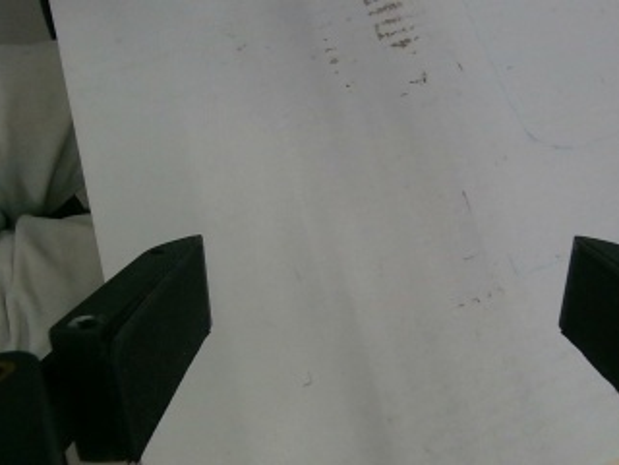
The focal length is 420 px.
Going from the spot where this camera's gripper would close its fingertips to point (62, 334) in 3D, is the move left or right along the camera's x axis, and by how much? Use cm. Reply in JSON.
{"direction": "left", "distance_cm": 5.3}

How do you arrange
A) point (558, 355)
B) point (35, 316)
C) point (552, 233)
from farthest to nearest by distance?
point (35, 316)
point (552, 233)
point (558, 355)

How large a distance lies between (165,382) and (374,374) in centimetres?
19.3

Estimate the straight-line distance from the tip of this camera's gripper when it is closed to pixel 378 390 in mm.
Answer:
162

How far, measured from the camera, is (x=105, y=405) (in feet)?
0.209

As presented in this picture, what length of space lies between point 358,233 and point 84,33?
0.241 meters

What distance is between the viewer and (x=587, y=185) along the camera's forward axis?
28.1 cm

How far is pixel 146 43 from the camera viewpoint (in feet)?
1.010

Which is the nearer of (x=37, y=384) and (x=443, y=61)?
(x=37, y=384)

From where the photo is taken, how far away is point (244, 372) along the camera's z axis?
0.822 ft

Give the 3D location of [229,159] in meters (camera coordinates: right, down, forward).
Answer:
(-0.053, -0.048, 0.285)

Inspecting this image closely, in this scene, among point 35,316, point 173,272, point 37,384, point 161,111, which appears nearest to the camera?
point 37,384

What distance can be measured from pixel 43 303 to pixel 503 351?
367mm

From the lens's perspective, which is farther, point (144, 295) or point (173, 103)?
point (173, 103)

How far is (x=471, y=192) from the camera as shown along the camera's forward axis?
0.917ft

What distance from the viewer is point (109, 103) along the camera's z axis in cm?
29.6

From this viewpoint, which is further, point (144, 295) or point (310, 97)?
point (310, 97)

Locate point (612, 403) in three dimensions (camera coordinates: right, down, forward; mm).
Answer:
(188, 107, 244)

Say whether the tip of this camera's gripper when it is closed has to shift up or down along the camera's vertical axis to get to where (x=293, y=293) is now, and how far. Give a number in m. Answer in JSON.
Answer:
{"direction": "down", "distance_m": 0.029}

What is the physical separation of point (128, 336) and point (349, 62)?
28.3 centimetres

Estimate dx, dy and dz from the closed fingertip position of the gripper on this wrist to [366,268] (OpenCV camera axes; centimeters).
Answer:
(1.8, 1.4, 15.5)

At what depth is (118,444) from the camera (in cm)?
6.6

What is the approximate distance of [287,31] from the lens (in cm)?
31.1

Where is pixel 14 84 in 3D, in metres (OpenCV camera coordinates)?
(-0.285, -0.144, 0.430)

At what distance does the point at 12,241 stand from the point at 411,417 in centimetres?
39.2

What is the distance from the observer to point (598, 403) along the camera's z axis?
24.4cm

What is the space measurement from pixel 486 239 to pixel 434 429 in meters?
0.124
